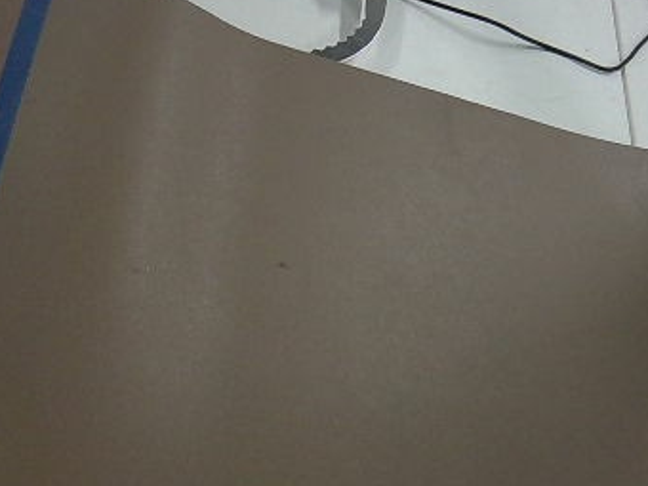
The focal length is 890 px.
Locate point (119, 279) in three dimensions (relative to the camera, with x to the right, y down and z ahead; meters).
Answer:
(-0.077, 0.014, 0.338)

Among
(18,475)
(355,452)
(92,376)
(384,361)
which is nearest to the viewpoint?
(18,475)

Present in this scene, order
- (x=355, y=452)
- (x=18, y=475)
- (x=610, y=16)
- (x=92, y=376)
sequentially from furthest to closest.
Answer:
(x=610, y=16) > (x=355, y=452) > (x=92, y=376) > (x=18, y=475)

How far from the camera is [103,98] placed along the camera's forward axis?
0.37 meters

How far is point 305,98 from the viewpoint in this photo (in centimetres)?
41.0

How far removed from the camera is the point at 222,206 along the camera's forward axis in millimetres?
368

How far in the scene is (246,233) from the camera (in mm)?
366

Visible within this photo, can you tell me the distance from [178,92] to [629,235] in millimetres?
235

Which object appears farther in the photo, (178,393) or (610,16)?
(610,16)

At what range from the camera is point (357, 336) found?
36.3 cm

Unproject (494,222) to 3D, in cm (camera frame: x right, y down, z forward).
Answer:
(8.1, -1.0, 41.7)

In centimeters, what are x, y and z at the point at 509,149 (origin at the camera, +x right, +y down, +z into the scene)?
(9.3, -4.7, 44.2)

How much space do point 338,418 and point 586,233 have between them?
0.559ft

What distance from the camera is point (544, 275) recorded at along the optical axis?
1.355 feet

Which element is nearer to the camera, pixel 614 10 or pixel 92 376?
pixel 92 376

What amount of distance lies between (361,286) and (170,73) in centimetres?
12.5

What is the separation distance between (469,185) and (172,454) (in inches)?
7.53

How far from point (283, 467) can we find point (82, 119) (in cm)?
16.0

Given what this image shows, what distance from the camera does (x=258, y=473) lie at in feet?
1.06

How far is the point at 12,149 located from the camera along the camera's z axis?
13.60 inches

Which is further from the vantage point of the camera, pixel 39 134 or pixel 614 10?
pixel 614 10

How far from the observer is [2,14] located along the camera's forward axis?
1.216ft

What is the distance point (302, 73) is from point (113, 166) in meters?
0.11
